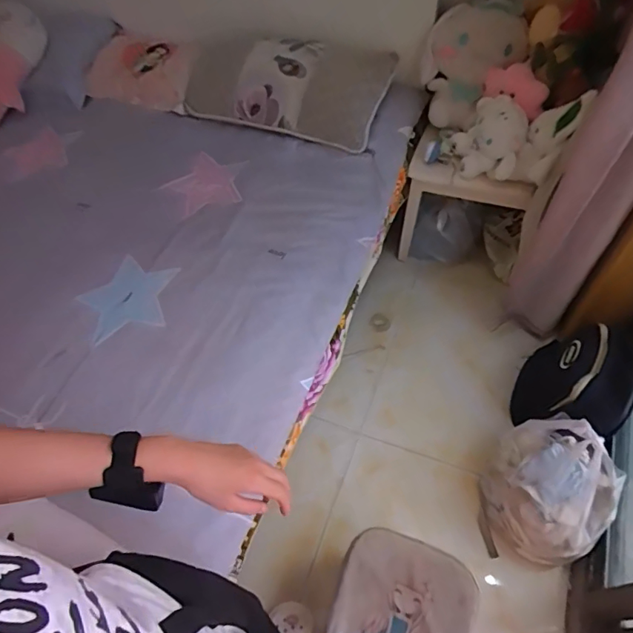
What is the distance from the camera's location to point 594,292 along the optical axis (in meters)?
1.257

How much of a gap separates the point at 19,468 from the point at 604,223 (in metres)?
1.198

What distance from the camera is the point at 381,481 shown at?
1.360 metres

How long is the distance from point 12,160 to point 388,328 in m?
1.195

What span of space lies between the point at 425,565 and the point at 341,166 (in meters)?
1.007

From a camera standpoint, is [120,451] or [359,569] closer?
[120,451]

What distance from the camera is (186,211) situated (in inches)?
49.83

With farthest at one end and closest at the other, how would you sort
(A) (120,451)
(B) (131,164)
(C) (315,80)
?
(B) (131,164), (C) (315,80), (A) (120,451)

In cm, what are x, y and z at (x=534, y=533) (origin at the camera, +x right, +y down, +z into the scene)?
(49.5, 49.3, 107.1)

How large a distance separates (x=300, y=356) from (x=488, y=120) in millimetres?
808

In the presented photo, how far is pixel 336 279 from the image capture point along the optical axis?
1147 mm

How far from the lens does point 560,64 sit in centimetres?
118.0

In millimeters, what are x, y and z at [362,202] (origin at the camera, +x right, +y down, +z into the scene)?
(124, -309, 1276)

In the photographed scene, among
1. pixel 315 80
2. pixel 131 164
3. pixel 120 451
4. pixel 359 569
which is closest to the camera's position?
pixel 120 451

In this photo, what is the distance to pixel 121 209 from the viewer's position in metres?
1.302

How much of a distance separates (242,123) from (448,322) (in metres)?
0.887

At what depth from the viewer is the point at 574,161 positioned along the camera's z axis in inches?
43.09

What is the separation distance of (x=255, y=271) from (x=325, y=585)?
0.817m

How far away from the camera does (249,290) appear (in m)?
1.092

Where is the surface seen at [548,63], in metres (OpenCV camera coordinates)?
(0.590, -0.645, 1.199)

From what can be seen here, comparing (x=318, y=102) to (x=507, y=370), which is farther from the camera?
(x=507, y=370)

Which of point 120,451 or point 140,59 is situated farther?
point 140,59

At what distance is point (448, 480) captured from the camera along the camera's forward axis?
4.299 ft
